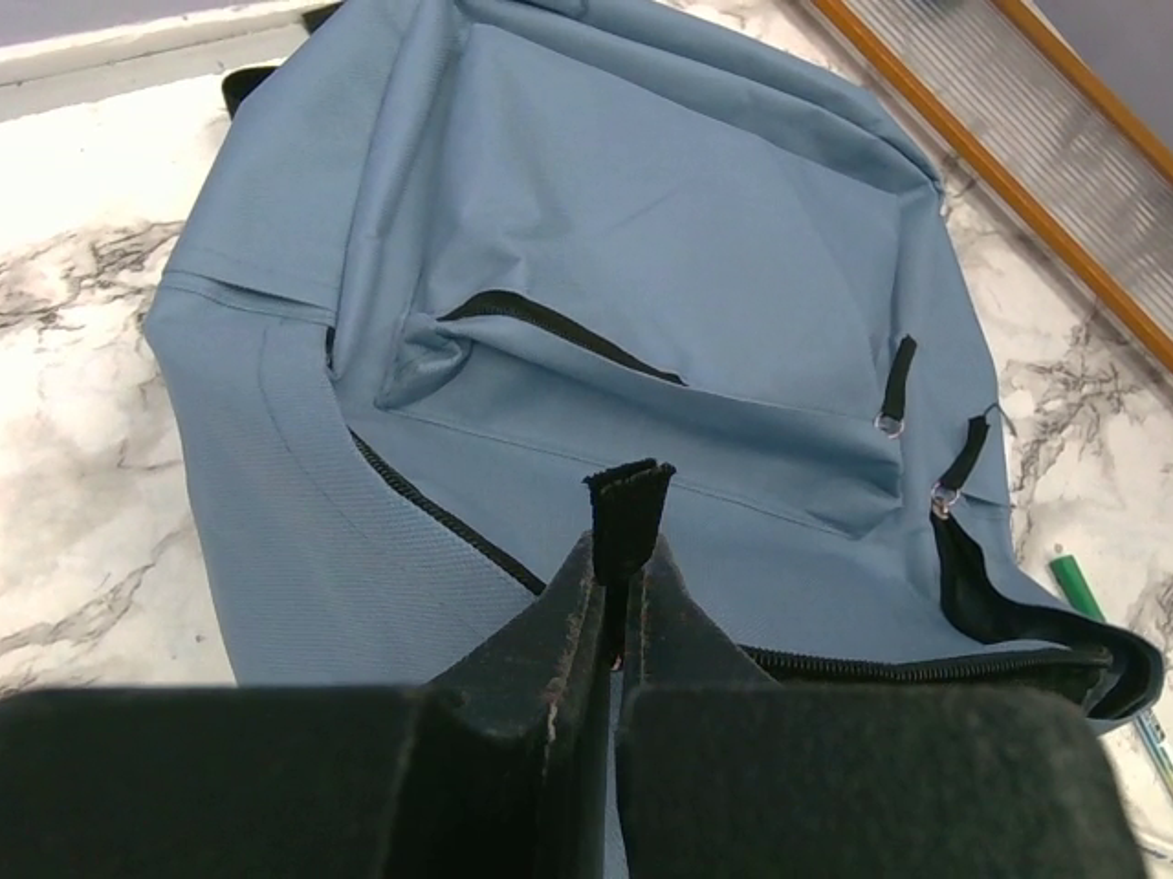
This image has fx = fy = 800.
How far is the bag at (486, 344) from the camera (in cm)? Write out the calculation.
Actual size ≈ 36.3 cm
Edge pixels: (147, 328), (992, 368)
Size in pixels = sqrt((992 - 147)^2 + (368 - 328)^2) = 846 px
Depth = focal length * actual size / size in pixels = 800 * 36.3 / 846 = 34.3 cm
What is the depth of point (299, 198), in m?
0.294
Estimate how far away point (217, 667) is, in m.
0.282
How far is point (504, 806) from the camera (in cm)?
5.0
